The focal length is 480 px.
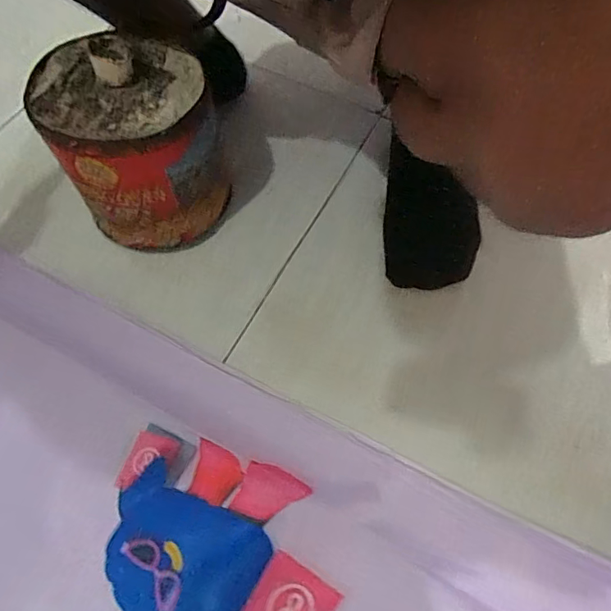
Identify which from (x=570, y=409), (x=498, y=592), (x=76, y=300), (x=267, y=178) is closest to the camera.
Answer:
(x=498, y=592)

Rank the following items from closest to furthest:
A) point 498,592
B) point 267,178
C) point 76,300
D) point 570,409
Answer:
point 498,592 < point 570,409 < point 76,300 < point 267,178

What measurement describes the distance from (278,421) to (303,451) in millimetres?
34

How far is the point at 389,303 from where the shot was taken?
1.598 ft

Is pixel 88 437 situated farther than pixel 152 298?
No

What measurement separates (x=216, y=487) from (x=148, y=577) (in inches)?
3.17

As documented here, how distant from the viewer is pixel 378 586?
1.234 ft

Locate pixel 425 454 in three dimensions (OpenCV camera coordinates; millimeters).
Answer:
(108, 133, 419)

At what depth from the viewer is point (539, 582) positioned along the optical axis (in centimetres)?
36.7

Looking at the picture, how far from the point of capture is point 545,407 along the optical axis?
0.438 meters

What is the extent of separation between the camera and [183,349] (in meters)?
0.474

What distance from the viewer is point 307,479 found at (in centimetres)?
40.6

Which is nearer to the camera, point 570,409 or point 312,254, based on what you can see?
point 570,409

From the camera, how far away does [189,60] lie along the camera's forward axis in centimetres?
44.3

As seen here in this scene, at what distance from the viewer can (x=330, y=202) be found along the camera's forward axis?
547 mm

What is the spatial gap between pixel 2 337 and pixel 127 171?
0.216 meters

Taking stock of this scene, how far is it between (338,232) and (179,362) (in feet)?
0.711

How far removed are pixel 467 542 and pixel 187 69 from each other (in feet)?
1.575

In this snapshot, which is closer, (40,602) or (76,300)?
(40,602)

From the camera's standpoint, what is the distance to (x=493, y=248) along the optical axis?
50.1cm

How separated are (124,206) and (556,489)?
0.466 m

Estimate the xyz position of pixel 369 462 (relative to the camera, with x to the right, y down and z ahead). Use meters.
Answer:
(0.057, 0.138, 0.414)

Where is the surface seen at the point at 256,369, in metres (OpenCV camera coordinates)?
(-0.045, 0.061, 0.457)
